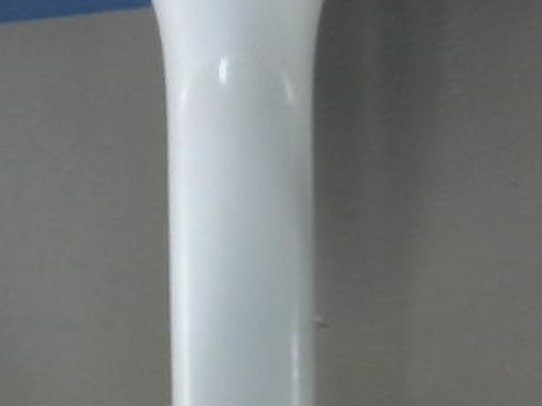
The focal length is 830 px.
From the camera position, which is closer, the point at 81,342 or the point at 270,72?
the point at 270,72

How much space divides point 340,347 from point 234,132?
16.1cm

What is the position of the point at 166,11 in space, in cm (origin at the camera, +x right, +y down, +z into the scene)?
(-1.5, -2.6, 11.7)

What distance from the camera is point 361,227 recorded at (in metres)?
0.249

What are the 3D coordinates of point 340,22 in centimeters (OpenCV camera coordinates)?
(1.8, -4.7, 22.6)

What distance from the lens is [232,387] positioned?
11.6 centimetres

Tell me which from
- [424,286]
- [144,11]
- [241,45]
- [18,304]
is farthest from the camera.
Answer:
[424,286]

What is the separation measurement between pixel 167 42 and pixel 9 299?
142mm

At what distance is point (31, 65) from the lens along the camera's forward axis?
21.4 cm

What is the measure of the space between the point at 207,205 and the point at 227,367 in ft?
0.075

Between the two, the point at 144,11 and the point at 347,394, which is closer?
the point at 144,11

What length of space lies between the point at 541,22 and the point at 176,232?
6.15 inches

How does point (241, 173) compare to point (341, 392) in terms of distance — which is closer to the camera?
point (241, 173)

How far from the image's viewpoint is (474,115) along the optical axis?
0.243 metres

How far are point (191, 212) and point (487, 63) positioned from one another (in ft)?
0.481

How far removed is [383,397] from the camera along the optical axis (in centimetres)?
27.3

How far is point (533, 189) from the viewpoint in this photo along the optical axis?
10.05 inches

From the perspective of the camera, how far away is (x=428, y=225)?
0.829 feet

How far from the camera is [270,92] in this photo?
11.4 cm

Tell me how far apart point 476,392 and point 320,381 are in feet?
0.176

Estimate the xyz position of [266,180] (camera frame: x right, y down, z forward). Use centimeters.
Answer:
(-0.1, -0.3, 11.4)

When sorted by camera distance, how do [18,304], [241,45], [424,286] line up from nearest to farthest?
[241,45] → [18,304] → [424,286]

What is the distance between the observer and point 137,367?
25.2 centimetres
